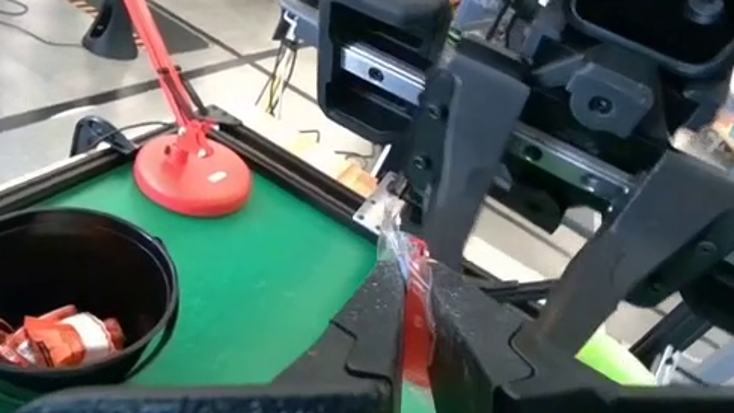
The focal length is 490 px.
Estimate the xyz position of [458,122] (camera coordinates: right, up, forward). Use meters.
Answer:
(0.026, 0.024, 0.140)

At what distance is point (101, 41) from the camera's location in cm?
252.0

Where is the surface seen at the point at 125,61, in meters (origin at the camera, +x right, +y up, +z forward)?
(-1.288, 0.776, 2.584)

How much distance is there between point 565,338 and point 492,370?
0.067m

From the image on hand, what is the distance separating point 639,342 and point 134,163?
712 mm

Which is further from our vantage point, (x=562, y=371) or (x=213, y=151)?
(x=213, y=151)

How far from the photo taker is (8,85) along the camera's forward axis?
2.011 meters

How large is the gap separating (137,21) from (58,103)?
1.838 metres

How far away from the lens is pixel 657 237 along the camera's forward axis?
12.6 centimetres

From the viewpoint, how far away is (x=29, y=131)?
184.9 cm

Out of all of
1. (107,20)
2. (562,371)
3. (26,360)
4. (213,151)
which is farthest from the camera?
(107,20)

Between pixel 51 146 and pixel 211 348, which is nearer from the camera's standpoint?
pixel 211 348

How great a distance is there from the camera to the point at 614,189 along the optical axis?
0.150m

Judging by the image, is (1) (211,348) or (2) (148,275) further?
(1) (211,348)

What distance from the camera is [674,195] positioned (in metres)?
0.125

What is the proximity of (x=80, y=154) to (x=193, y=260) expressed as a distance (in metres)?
0.198

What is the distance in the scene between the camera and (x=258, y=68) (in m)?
3.252

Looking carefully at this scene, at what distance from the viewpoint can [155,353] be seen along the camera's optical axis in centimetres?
35.4

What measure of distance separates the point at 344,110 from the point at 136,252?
286 mm

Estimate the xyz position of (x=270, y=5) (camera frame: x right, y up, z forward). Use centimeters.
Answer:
(-88.8, 184.9, 445.0)

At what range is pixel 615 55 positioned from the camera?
140 millimetres

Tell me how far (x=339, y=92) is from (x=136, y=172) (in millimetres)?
493

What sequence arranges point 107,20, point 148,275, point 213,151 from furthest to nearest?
point 107,20 → point 213,151 → point 148,275
